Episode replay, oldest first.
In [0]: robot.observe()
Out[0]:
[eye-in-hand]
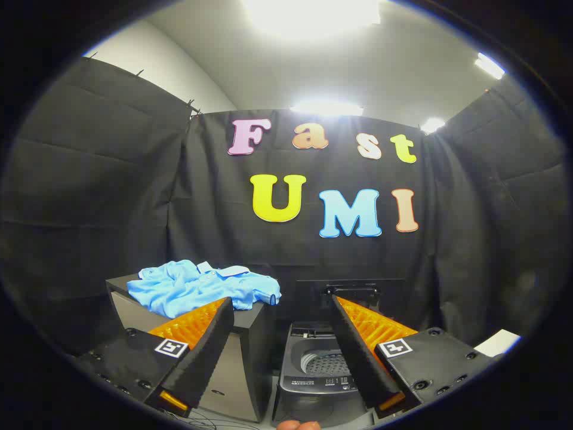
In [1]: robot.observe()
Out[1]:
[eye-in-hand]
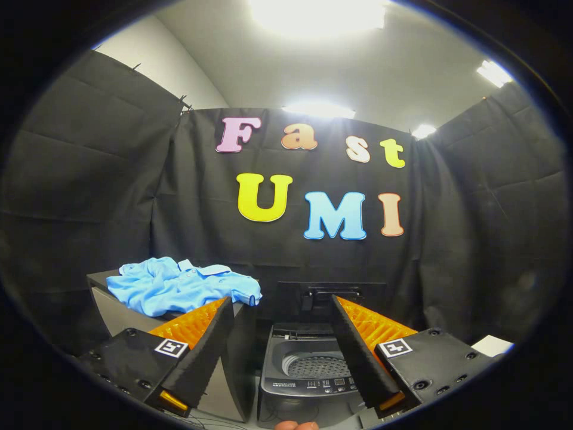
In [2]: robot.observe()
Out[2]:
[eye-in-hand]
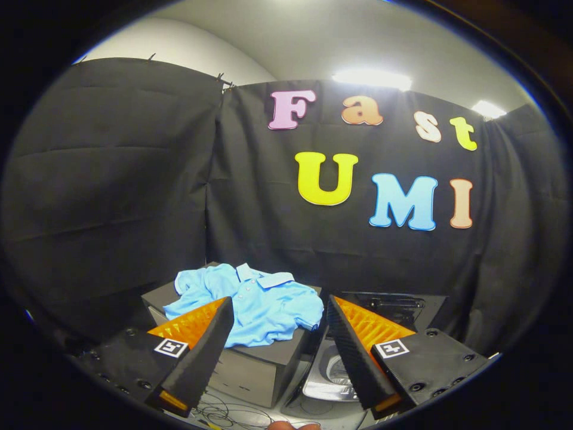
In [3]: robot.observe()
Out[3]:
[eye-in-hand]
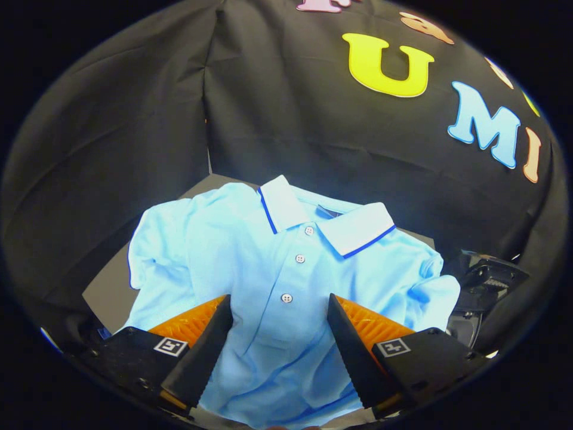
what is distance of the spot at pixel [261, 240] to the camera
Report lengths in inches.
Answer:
Around 8.4 inches.
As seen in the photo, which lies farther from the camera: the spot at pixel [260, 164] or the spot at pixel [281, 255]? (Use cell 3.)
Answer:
The more distant is the spot at pixel [260, 164].
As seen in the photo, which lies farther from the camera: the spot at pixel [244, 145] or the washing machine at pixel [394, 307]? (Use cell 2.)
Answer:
the spot at pixel [244, 145]
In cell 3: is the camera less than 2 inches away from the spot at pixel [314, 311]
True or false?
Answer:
false
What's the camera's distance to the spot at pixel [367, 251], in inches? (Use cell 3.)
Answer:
The camera is 8.4 inches from the spot at pixel [367, 251].
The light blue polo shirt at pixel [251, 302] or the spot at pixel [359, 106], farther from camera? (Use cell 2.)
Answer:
Probably the spot at pixel [359, 106].
